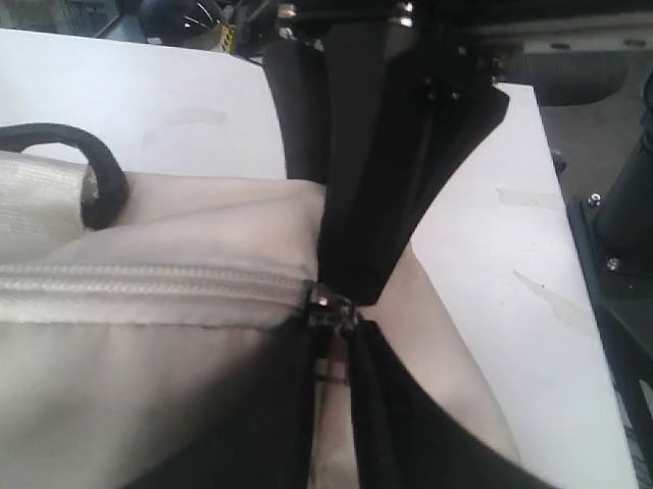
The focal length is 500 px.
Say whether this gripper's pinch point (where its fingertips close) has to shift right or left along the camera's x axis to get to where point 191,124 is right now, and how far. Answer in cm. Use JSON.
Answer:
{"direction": "left", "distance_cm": 14.3}

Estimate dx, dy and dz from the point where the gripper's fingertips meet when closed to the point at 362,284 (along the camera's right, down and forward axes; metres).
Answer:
(0.009, -0.013, 0.030)

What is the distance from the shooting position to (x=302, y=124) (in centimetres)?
15.7

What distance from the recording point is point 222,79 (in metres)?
0.60

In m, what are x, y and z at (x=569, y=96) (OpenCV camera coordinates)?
(0.562, -0.290, 1.167)

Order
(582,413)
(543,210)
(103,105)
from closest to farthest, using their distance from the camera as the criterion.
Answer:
(582,413), (543,210), (103,105)

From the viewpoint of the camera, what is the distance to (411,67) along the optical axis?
12.6 centimetres

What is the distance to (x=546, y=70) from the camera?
43.64 inches

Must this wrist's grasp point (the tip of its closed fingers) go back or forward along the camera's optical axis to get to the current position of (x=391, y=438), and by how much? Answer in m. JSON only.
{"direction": "back", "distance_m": 0.049}

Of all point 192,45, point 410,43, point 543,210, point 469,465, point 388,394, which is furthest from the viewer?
point 192,45

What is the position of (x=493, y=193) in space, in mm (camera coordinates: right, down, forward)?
(149, -26, 448)

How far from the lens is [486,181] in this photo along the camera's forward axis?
1.506 feet

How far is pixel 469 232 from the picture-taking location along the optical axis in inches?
16.28

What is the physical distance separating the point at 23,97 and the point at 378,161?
57.2 centimetres

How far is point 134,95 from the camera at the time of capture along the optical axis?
0.57 metres

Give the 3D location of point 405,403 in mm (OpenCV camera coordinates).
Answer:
(13, 29, 80)

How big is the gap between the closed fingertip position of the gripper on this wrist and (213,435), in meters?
0.05

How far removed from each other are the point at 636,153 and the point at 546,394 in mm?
177

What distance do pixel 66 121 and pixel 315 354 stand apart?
527 mm

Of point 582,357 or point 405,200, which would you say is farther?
point 582,357

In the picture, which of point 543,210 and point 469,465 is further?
point 543,210

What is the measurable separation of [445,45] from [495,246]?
30.3 cm

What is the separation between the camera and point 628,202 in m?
0.36

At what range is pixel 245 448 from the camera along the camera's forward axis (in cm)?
6.7

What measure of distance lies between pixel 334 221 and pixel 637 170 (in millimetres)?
300

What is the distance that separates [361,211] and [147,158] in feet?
1.30

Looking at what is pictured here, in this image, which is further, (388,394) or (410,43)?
(410,43)
